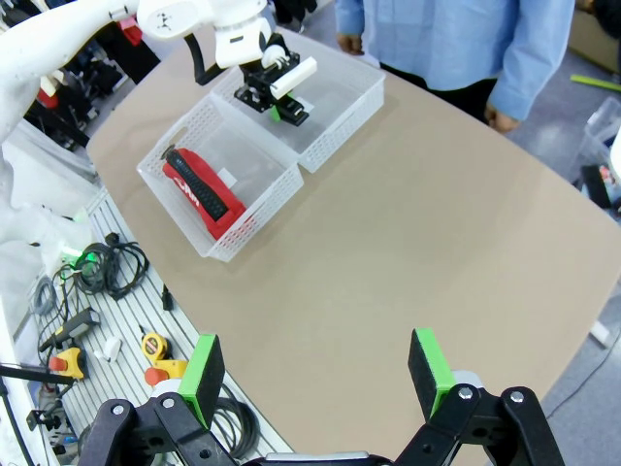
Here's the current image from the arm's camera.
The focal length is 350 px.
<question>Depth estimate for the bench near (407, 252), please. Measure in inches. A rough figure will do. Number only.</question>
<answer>20</answer>
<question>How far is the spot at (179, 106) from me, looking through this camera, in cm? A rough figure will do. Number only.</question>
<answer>79</answer>
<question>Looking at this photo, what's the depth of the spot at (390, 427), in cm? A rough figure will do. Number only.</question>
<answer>43</answer>
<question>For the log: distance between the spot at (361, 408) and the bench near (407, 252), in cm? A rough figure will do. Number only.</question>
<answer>24</answer>
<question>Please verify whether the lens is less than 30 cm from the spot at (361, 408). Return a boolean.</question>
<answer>False</answer>
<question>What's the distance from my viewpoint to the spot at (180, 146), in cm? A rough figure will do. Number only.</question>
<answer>68</answer>
